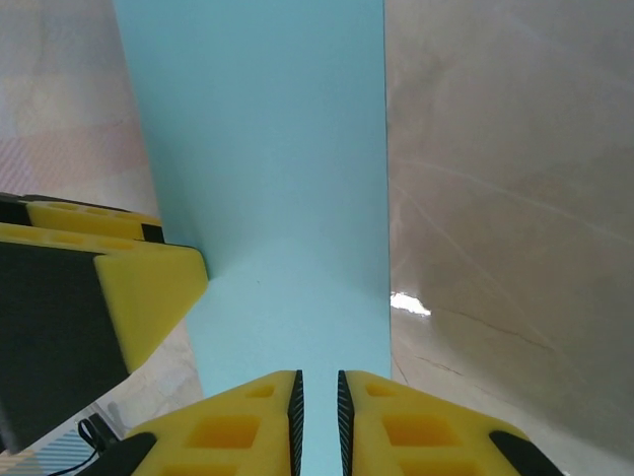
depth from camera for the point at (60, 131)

23.9 cm

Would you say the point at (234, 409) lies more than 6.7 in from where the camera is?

no

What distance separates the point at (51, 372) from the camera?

10.0 cm

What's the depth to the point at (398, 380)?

11.0 cm

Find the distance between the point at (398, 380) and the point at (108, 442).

50.4 cm

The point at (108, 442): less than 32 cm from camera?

no

